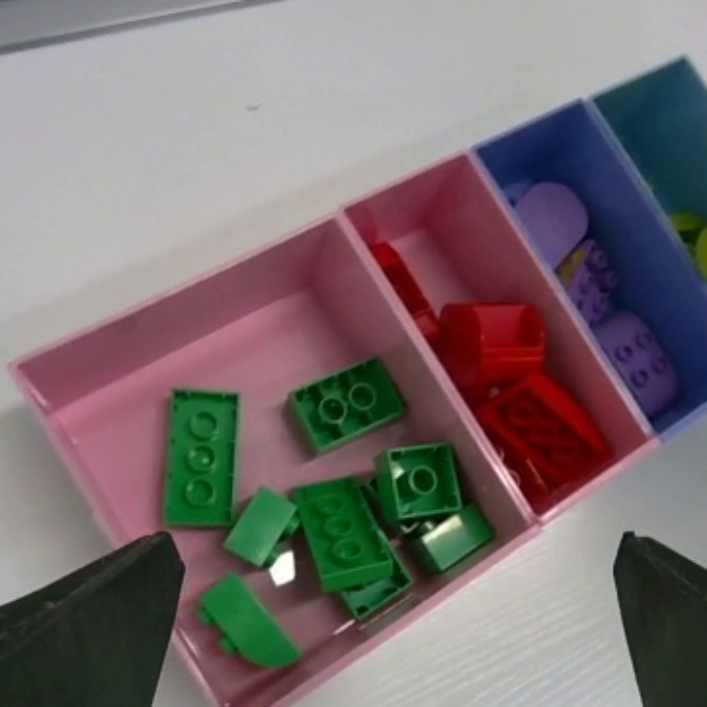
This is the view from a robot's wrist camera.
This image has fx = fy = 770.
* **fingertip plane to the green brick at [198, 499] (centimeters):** 13
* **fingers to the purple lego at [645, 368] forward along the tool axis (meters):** 0.22
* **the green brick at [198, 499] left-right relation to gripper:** left
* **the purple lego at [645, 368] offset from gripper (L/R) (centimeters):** 13 to the right
